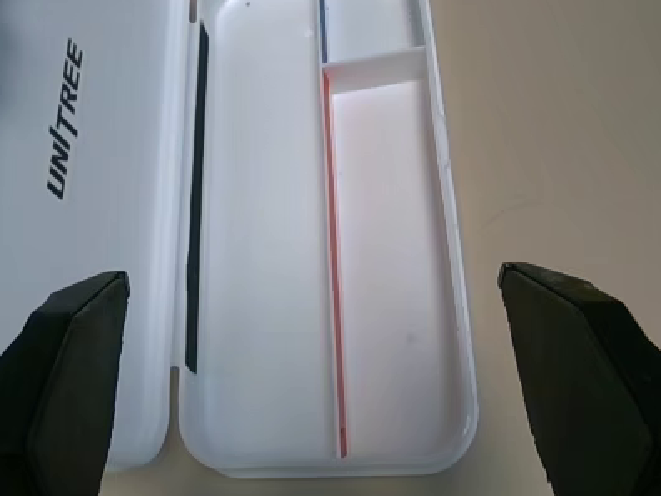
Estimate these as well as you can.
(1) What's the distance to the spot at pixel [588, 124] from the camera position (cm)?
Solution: 22.4 cm.
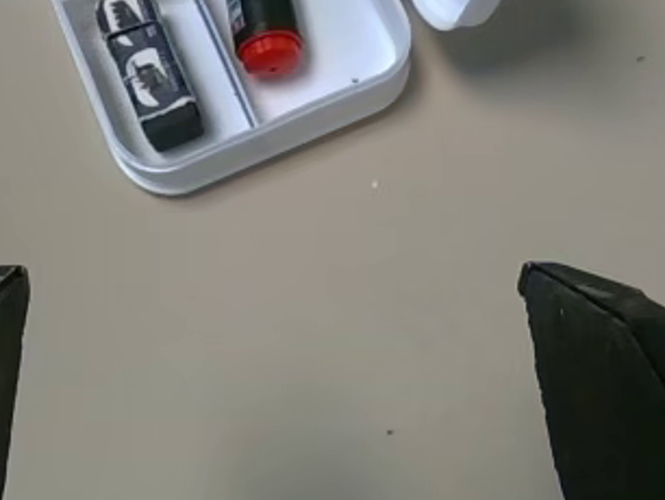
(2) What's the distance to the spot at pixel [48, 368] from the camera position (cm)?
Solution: 21.8 cm.
